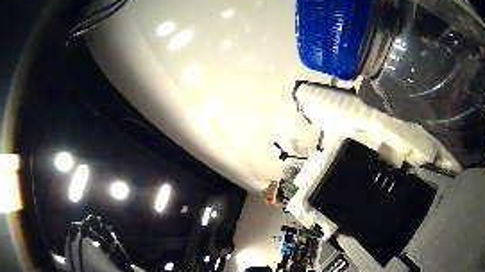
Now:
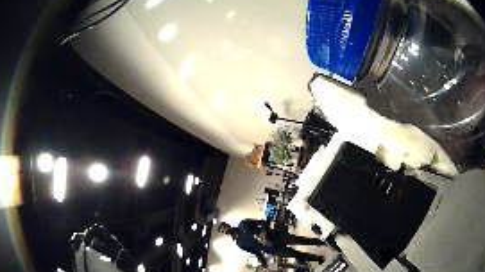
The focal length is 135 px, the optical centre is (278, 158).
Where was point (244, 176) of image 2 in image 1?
[260, 212]
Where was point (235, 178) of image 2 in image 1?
[252, 214]
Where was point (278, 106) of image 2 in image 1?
[287, 144]
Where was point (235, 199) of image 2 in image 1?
[251, 236]
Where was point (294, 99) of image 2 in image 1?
[302, 137]
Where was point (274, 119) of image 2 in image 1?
[285, 156]
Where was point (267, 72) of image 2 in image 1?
[274, 115]
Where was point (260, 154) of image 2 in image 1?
[274, 191]
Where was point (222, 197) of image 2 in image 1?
[238, 233]
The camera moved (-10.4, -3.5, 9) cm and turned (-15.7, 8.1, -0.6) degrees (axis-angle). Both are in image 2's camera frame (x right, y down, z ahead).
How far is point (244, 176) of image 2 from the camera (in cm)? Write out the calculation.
In image 1: (260, 212)
Lens distortion: small
With the camera's turn undone = (260, 212) rotated by (15.7, -8.1, 0.6) degrees = (242, 173)
Disparity in y = 173 − 176 = -3 px, too small to triangulate
Estimated depth ≈ 627.9 cm
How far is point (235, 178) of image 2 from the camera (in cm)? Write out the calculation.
In image 1: (252, 214)
Lens distortion: small
With the camera's turn undone = (252, 214) rotated by (15.7, -8.1, 0.6) degrees = (234, 175)
Disparity in y = 175 − 178 = -3 px, too small to triangulate
Estimated depth ≈ 629.4 cm
